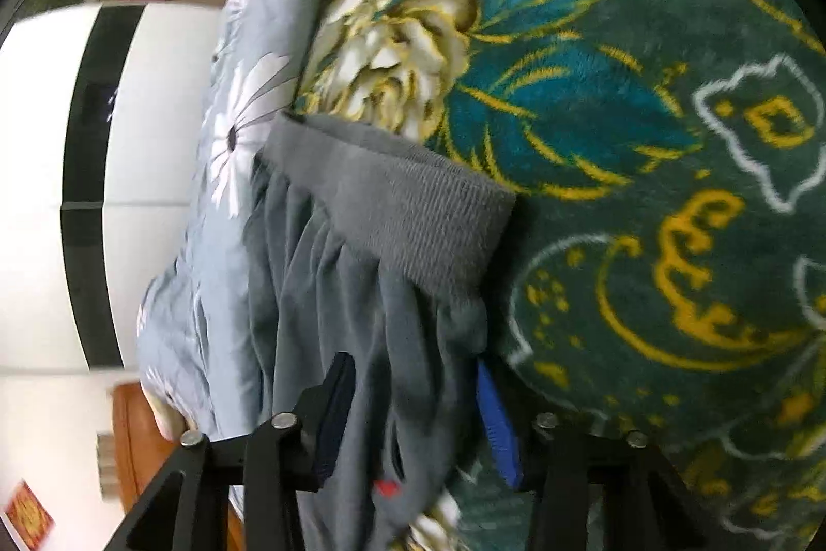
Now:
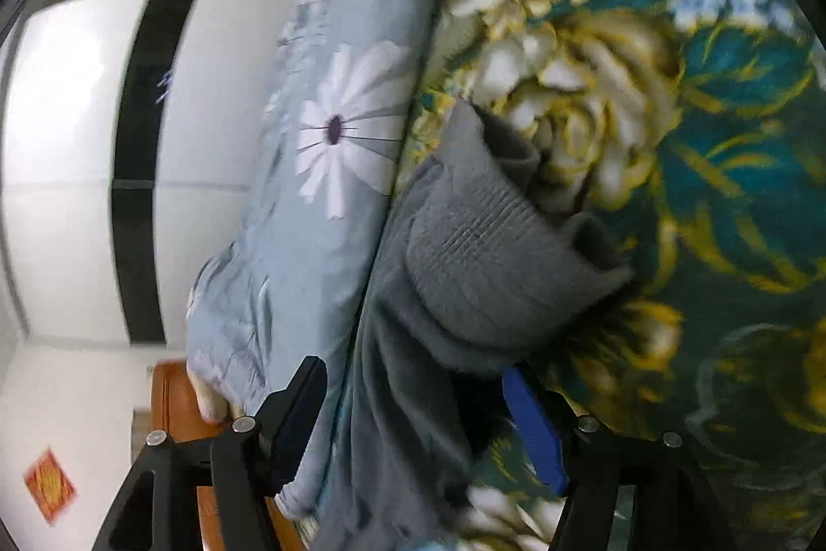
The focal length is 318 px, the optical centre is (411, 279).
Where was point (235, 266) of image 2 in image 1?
[179, 281]
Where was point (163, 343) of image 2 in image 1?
[119, 365]
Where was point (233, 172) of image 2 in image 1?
[167, 189]
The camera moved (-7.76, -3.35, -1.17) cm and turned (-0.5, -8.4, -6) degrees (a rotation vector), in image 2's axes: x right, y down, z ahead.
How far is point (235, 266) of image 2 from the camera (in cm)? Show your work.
In image 1: (179, 281)
Lens distortion: too large to triangulate
Depth by eye ≈ 115.4 cm
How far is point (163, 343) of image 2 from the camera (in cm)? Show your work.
In image 1: (119, 365)
Lens distortion: too large to triangulate
Depth by eye ≈ 157.0 cm
